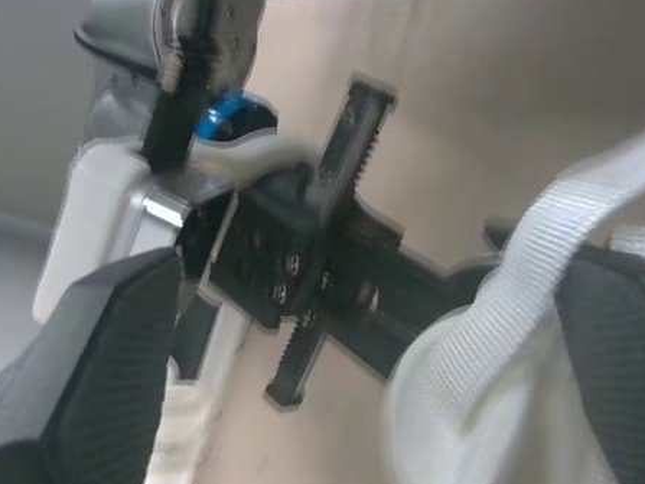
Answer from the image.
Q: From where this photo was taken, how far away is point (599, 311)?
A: 3.4 in
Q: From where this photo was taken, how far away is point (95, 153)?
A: 5.7 in
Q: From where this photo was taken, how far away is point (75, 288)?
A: 3.0 in
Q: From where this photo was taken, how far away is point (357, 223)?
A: 7.1 in
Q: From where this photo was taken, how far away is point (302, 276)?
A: 6.6 in
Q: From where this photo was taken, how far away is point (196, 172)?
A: 6.4 in
